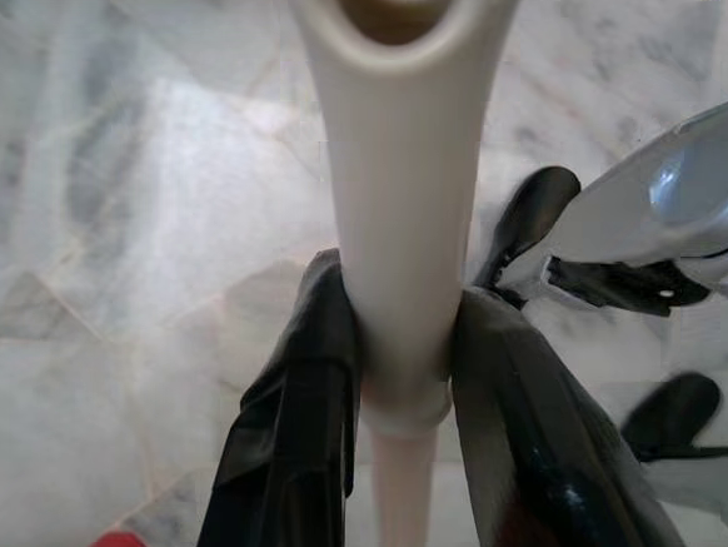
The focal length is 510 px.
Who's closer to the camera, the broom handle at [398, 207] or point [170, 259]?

Closer: the broom handle at [398, 207]

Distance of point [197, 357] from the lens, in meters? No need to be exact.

Point [197, 357] sits about 0.62 meters away.

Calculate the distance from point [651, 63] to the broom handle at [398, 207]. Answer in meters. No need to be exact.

approx 0.68 meters

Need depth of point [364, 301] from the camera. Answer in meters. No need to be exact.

0.08 meters or so.

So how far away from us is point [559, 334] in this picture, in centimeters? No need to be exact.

That's 64 centimeters.

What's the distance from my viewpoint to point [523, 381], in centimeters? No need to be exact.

About 6 centimeters.

